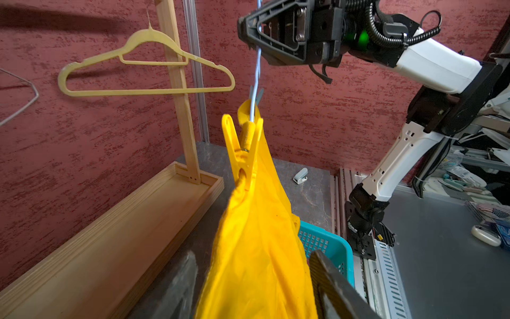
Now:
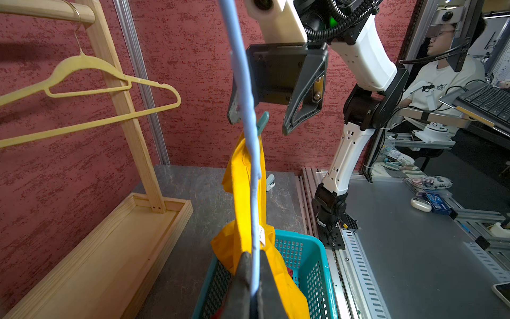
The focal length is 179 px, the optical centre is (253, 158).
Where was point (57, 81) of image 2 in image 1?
[129, 50]
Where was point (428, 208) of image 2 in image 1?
[496, 242]
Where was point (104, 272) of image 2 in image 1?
[145, 222]
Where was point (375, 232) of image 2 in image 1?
[416, 252]
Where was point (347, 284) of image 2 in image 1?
[372, 296]
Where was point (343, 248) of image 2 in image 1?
[373, 259]
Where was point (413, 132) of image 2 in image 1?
[492, 150]
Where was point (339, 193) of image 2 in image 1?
[378, 198]
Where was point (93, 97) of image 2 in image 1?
[154, 71]
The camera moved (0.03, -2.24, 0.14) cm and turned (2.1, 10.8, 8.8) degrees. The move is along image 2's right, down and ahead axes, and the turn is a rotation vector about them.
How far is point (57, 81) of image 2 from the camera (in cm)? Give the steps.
Same point in image 1: (129, 50)
Lens distortion: small, but non-square pixels can throw off triangulation
Estimated depth ≈ 35.0 cm
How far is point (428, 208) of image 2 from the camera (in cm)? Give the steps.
Same point in image 1: (496, 242)
Lens distortion: small, but non-square pixels can throw off triangulation
Estimated depth ≈ 66.6 cm
